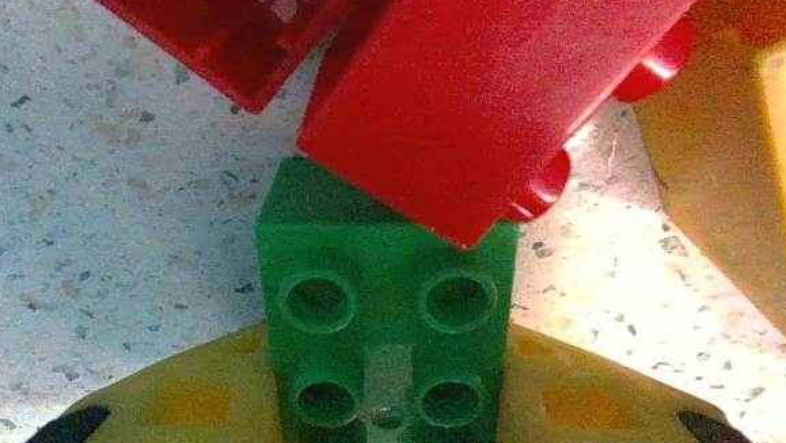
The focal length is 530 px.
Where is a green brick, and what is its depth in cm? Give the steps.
Pixel: (388, 318)
Opposite edges: (267, 317), (503, 343)
Size in the image = √((503 − 267)² + (343 − 317)²) = 237 px
True size ≈ 3.1 cm
Depth = focal length × true size / size in the image = 530 × 3.1 / 237 = 6.9 cm
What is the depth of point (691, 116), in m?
0.059
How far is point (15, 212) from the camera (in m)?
0.083
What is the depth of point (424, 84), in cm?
4.5
